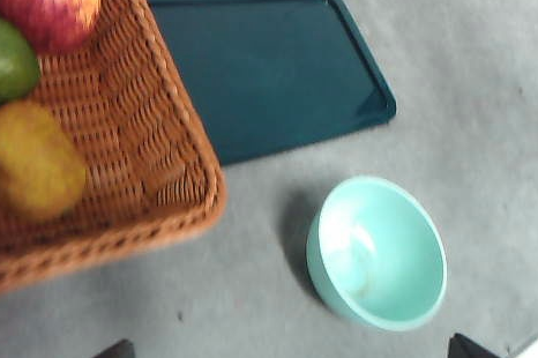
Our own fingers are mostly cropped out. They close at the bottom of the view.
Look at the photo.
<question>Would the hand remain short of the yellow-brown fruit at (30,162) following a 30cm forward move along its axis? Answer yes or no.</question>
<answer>no</answer>
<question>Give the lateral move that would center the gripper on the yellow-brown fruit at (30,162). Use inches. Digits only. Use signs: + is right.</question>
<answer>-5.9</answer>
